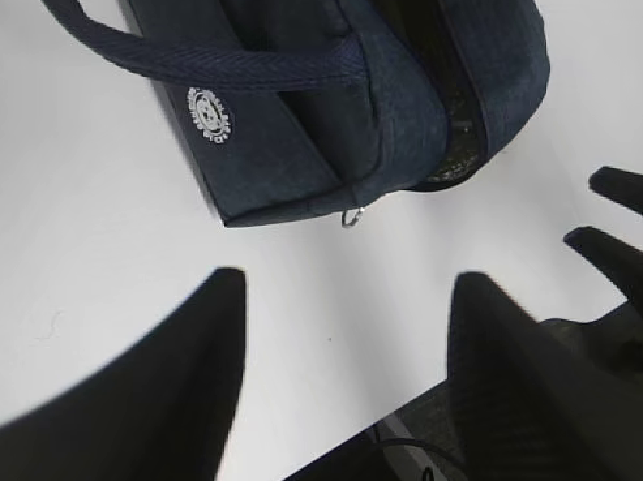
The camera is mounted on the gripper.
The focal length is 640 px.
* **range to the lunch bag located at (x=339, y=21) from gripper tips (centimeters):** 15
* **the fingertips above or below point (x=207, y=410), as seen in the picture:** above
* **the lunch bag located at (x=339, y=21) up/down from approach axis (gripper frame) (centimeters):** up 3
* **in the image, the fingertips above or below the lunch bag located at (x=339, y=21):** below
